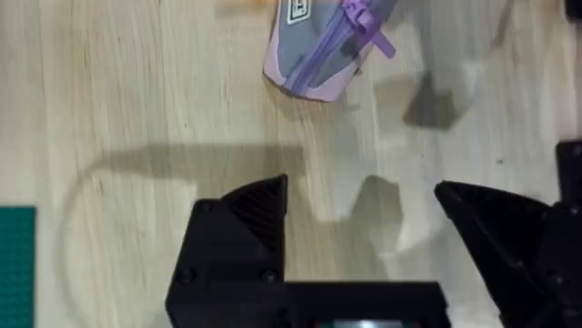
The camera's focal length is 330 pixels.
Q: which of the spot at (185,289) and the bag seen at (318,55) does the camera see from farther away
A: The bag seen at (318,55)
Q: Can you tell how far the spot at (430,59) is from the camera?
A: Roughly 32.4 cm
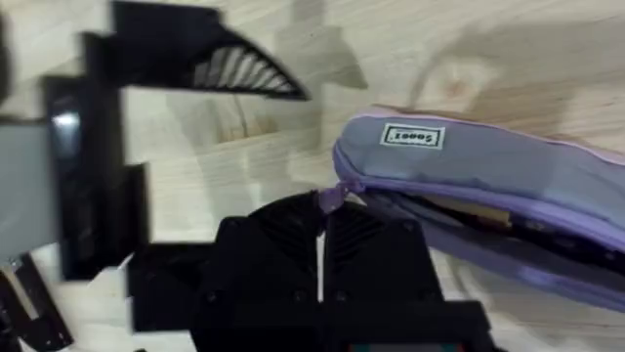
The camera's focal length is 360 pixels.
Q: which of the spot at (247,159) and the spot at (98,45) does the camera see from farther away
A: The spot at (247,159)
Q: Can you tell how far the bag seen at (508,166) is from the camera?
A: Roughly 20.6 cm
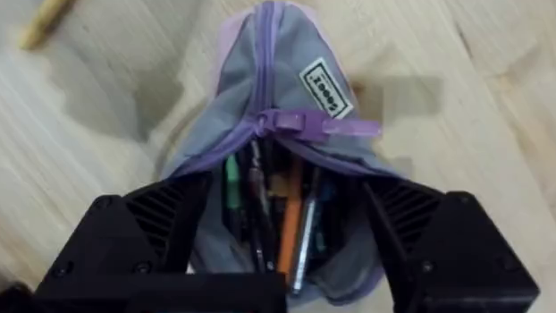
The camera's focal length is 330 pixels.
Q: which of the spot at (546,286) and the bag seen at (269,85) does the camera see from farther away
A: The spot at (546,286)
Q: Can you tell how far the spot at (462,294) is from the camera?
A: Roughly 10.0 cm
